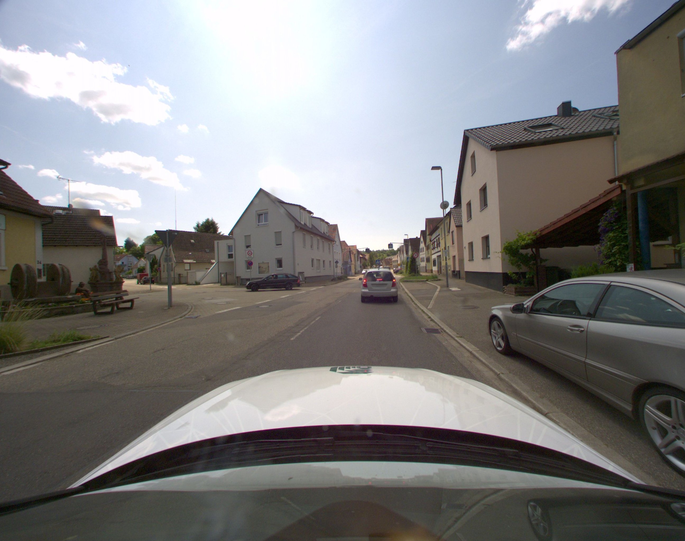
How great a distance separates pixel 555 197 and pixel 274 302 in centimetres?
1409

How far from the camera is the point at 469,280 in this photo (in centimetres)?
1906

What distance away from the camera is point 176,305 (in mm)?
11828

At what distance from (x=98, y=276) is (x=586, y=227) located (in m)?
32.0

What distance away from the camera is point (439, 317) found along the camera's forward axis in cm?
782

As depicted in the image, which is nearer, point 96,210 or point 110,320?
point 110,320

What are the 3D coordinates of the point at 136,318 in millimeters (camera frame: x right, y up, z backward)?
(-6960, -1622, -8473)

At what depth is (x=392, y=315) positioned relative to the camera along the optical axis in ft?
28.5

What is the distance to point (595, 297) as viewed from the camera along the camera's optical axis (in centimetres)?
263

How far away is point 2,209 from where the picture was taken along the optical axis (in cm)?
1186

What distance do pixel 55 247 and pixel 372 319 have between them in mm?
27082

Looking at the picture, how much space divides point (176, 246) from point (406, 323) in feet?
161

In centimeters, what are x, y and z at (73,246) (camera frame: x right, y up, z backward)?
(-2211, 178, -2067)

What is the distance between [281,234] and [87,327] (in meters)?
23.0

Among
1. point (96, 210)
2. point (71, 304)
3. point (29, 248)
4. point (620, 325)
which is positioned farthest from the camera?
point (96, 210)

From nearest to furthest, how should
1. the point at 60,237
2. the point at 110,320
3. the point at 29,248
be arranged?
the point at 110,320 < the point at 29,248 < the point at 60,237

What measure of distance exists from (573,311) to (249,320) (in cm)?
780

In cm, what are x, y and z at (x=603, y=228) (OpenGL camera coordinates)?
(718, 112, -718)

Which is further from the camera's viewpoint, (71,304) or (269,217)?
(269,217)

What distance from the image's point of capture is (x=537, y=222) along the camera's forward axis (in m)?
11.8

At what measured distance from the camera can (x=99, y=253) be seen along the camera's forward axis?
21.5 meters

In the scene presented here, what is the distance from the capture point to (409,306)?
10.5 m
